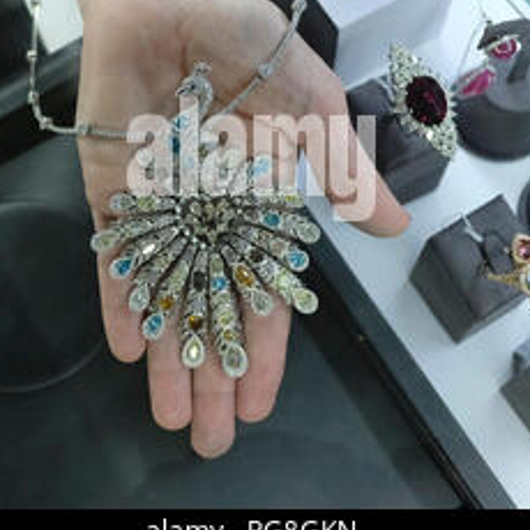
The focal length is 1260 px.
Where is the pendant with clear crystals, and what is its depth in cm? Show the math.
Position in the image: (210, 247)
Opposite edges: (206, 70), (231, 376)
Size in the image = sqrt((231 - 206)^2 + (376 - 70)^2) = 307 px
Real size ≈ 11.7 cm
Depth = focal length * real size / size in the image = 1260 * 11.7 / 307 = 48.0 cm
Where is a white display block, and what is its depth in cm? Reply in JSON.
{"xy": [376, 3], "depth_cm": 49.8}
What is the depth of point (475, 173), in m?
0.52
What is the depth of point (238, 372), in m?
0.46
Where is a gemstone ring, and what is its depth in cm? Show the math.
Position in the image: (420, 100)
Opposite edges: (392, 44), (452, 155)
Size in the image = sqrt((452 - 392)^2 + (155 - 44)^2) = 126 px
Real size ≈ 4.7 cm
Depth = focal length * real size / size in the image = 1260 * 4.7 / 126 = 47.0 cm
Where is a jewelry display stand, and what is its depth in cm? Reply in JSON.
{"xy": [519, 84], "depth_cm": 49.8}
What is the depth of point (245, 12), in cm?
46.3
